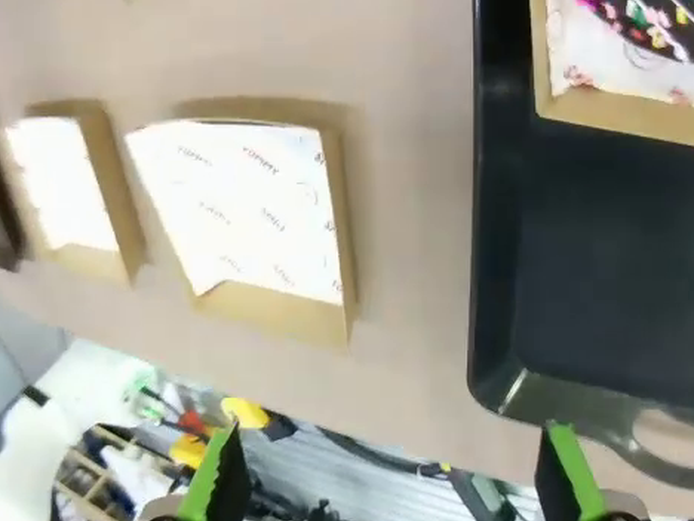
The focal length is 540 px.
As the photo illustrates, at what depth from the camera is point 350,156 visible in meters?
0.282

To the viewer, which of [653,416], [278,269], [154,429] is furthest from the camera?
[154,429]

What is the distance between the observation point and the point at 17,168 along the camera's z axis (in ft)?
1.475

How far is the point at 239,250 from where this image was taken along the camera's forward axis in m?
0.364

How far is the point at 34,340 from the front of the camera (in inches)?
122.07

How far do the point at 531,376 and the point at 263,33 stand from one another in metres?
0.244

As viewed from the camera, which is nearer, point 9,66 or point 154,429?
point 9,66

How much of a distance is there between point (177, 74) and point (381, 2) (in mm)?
141

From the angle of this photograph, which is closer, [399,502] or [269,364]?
[269,364]

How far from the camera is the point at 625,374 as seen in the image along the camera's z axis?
26.9cm

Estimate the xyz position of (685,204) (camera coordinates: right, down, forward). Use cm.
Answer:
(15.1, -2.7, 20.7)

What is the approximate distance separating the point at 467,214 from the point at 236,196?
14.9cm

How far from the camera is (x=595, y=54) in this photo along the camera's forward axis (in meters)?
0.178

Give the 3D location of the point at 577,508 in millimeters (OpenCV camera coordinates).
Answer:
(47, 51, 95)

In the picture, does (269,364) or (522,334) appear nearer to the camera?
(522,334)

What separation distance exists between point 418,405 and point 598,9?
285mm

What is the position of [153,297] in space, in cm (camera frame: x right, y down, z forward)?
(-16.9, 3.1, 44.8)

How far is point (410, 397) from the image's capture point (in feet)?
1.199

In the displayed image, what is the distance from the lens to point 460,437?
1.198 feet

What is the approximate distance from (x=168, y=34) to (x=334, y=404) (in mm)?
292

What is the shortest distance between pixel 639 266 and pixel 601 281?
0.022 m

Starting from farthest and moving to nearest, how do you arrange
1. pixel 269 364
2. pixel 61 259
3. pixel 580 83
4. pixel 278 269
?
pixel 61 259 > pixel 269 364 > pixel 278 269 > pixel 580 83

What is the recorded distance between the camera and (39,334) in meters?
3.004
